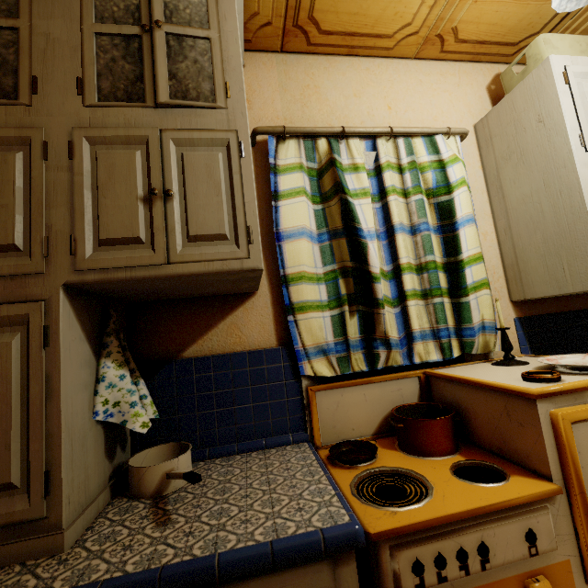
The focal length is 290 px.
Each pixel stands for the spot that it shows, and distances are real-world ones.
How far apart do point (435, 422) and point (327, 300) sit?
27.4 inches

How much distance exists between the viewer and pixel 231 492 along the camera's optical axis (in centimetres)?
99

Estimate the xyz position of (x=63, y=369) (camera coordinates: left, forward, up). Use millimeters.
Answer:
(677, 865, -223)

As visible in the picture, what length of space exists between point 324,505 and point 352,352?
0.73 meters

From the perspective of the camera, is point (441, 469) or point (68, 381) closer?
point (68, 381)

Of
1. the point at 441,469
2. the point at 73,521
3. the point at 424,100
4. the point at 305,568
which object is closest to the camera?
the point at 305,568

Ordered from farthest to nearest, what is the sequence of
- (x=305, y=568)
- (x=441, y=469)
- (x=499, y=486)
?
(x=441, y=469), (x=499, y=486), (x=305, y=568)

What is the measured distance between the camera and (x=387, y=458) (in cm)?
119

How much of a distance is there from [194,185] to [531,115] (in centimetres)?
171

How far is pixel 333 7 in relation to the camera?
1.50 m

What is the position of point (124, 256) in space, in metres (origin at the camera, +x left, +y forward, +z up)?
(0.53, 0.92, 0.12)

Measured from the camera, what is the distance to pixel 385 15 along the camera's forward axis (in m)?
1.56

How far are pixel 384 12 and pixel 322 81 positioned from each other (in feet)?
1.39

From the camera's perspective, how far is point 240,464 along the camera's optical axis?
1.21 m

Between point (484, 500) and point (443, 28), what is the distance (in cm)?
228

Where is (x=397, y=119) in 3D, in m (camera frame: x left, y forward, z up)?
(-0.62, 1.76, 1.05)

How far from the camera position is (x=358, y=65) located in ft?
5.83

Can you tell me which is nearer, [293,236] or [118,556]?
[118,556]

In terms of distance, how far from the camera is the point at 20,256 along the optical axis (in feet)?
2.92

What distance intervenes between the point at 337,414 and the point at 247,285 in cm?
75

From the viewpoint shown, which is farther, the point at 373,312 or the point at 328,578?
the point at 373,312

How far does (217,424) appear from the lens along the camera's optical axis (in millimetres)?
1339

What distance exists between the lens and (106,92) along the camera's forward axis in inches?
39.6
